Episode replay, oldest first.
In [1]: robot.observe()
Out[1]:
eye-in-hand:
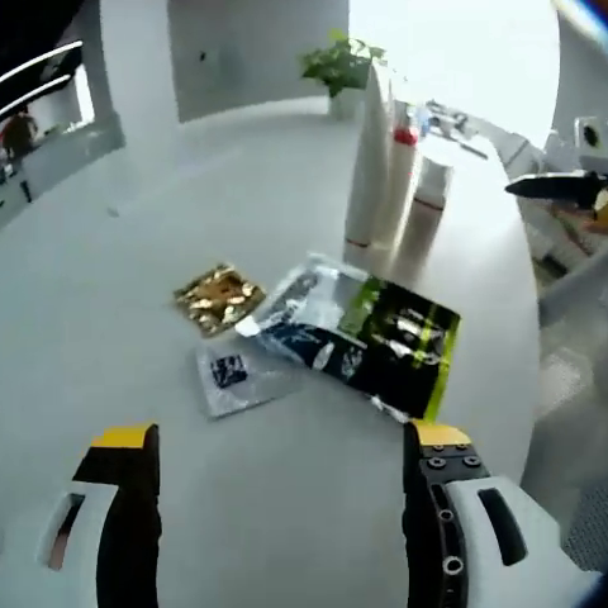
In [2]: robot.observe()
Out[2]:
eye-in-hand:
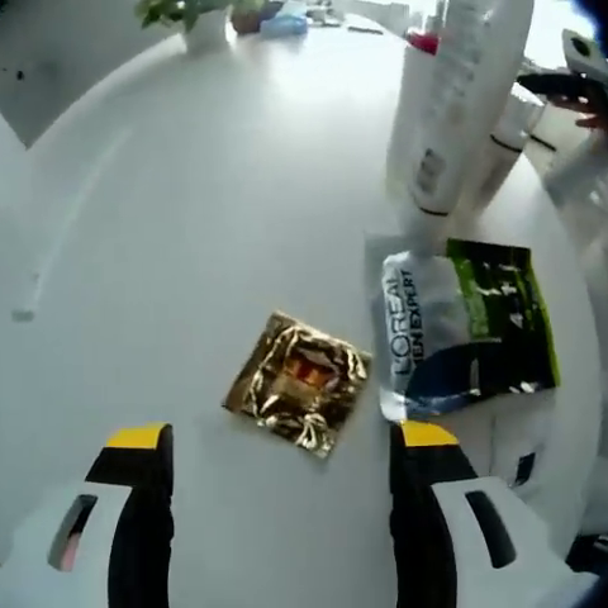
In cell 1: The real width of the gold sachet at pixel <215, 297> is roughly 6.2 centimetres.
